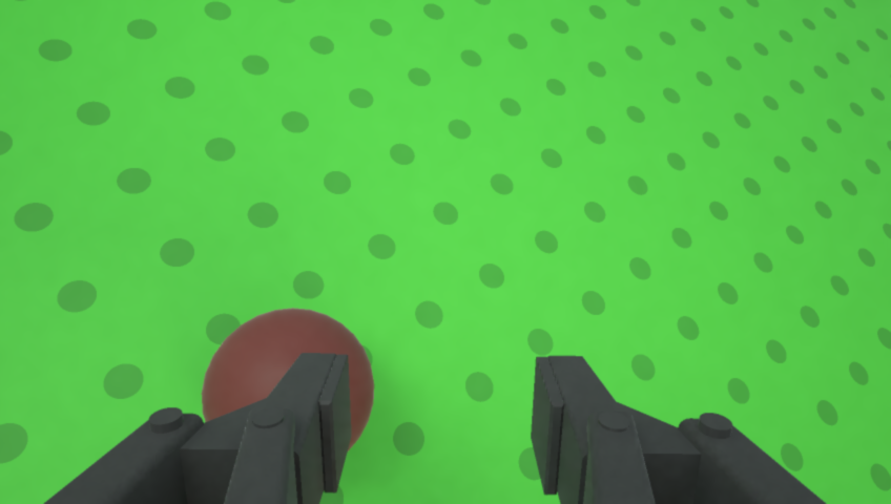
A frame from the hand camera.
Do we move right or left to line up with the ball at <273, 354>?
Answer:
left
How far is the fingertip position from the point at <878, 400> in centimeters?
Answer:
21.8 cm
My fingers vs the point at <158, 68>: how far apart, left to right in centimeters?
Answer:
10.1 cm to the left
